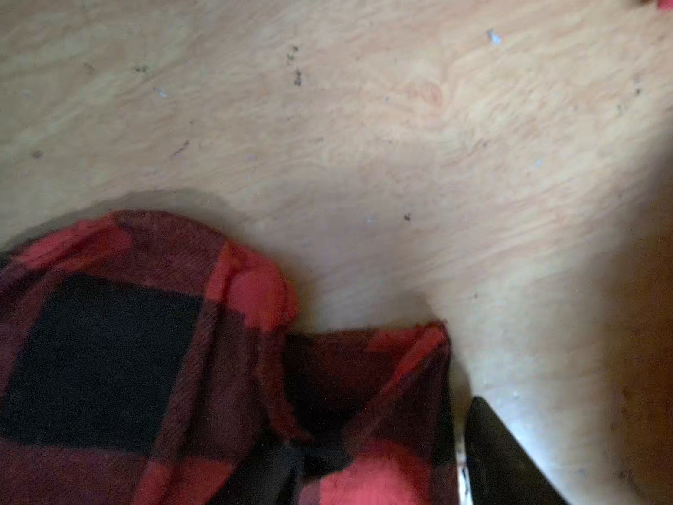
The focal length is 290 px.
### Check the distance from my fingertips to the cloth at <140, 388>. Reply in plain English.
The distance from the fingertips to the cloth at <140, 388> is 7.1 cm.

